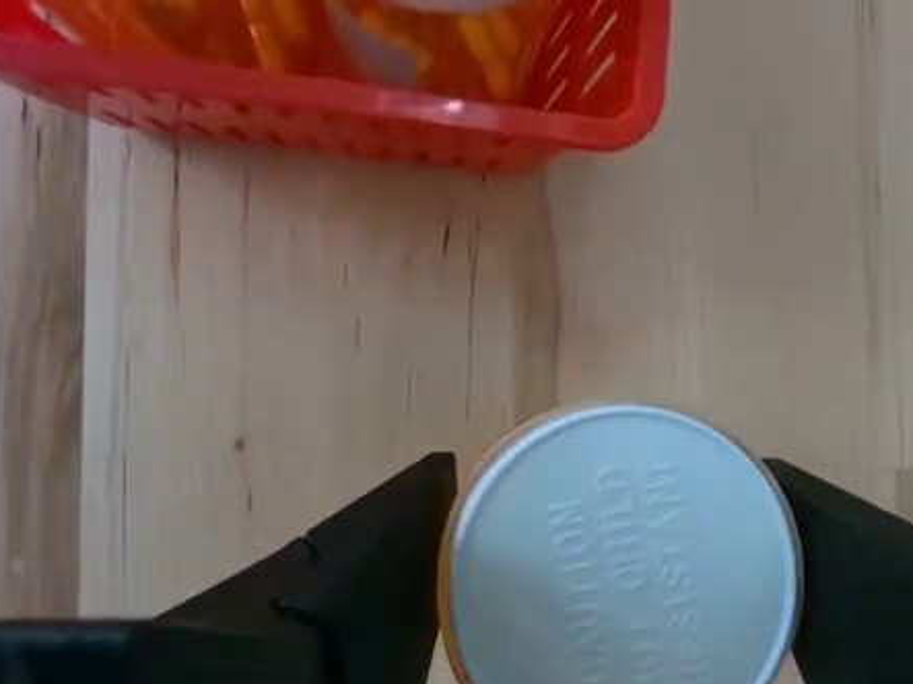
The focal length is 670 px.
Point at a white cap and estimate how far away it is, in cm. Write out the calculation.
Pixel: (619, 600)
Endpoints: (446, 572), (800, 572)
Size in the image = 800 - 446 = 354 px
Physical size ≈ 4.4 cm
Distance from the camera = focal length × physical size / size in the image = 670 × 4.4 / 354 = 8.3 cm
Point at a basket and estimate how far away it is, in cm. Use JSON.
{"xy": [180, 95], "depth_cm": 10.0}
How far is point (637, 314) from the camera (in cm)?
15.3
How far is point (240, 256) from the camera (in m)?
0.140
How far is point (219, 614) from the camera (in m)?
0.057
